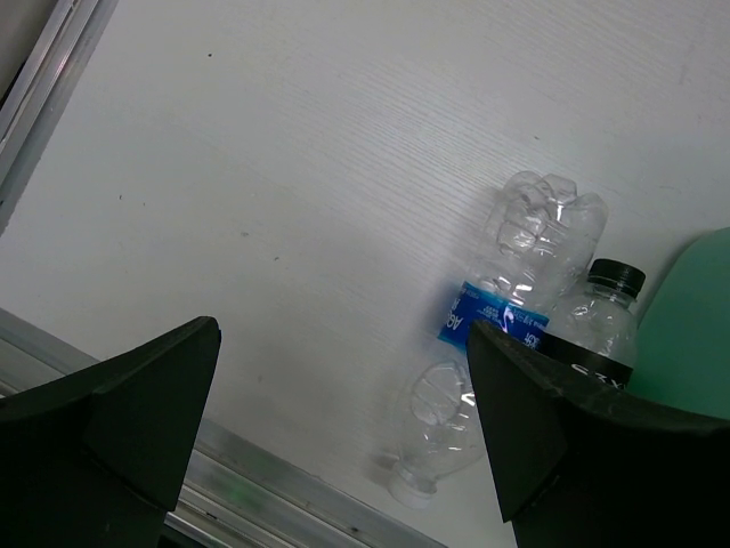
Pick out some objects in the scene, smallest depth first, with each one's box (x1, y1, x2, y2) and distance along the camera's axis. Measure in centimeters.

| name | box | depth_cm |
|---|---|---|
| clear plastic bottle | [540, 259, 646, 389] | 27.5 |
| clear plastic bottle | [439, 171, 608, 349] | 31.0 |
| clear plastic bottle | [389, 354, 486, 509] | 32.7 |

